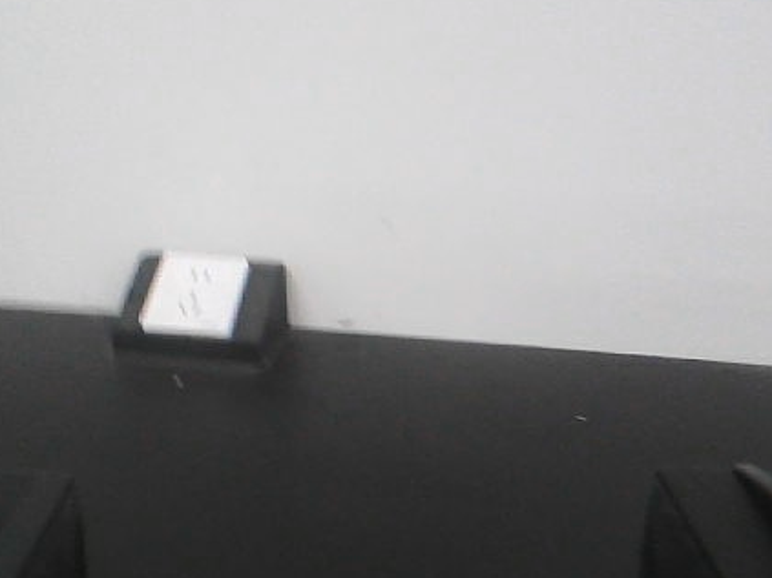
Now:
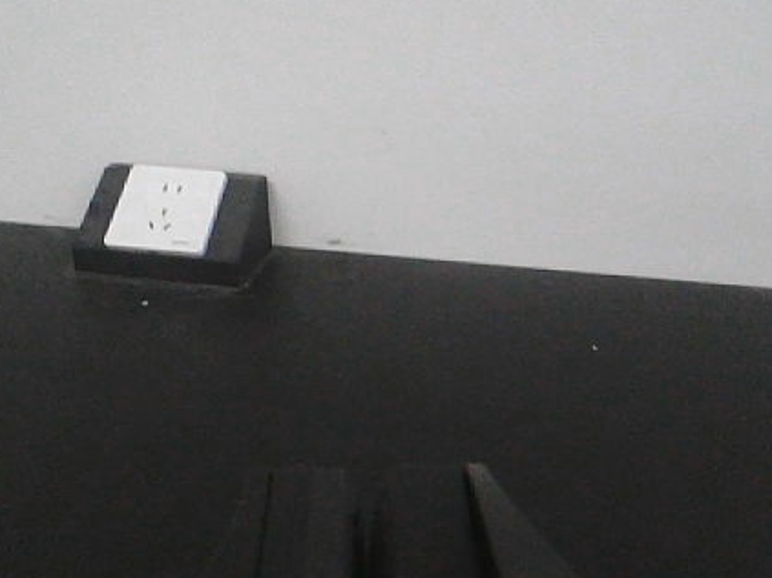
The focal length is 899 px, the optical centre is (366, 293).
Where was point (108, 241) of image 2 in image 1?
[145, 327]
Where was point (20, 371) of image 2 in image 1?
[73, 443]
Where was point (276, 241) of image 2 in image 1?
[293, 323]
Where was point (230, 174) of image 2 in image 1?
[252, 261]
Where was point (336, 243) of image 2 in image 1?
[347, 324]
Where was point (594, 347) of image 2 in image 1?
[578, 416]
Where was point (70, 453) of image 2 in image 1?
[122, 513]
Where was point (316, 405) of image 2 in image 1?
[335, 470]
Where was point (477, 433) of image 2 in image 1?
[476, 492]
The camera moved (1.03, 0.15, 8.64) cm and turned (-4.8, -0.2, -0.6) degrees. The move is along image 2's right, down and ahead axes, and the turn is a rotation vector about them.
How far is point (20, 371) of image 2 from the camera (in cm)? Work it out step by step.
In image 1: (73, 443)
Lens distortion: small
Without the rotation = (73, 443) rotated by (4.8, 0.2, 0.6) degrees = (78, 363)
Shift in x = 78 - 20 = 58 px
Pixels from centre = 78 - 366 = -288 px
Depth = (focal length * move right - pixels from centre * move ahead) / shift = (899 * 1.03 - (-288) * 8.64) / 58 = (925.97 - (-2488.32)) / 58 = 3414.29 / 58 = 58.9 cm
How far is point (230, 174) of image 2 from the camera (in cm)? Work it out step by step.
In image 1: (252, 261)
Lens distortion: small
Without the rotation = (252, 261) rotated by (4.8, 0.2, 0.6) degrees = (255, 184)
Shift in x = 255 - 230 = 25 px
Pixels from centre = 255 - 366 = -111 px
Depth = (focal length * move right - pixels from centre * move ahead) / shift = (899 * 1.03 - (-111) * 8.64) / 25 = (925.97 - (-959.04)) / 25 = 1885.01 / 25 = 75.4 cm
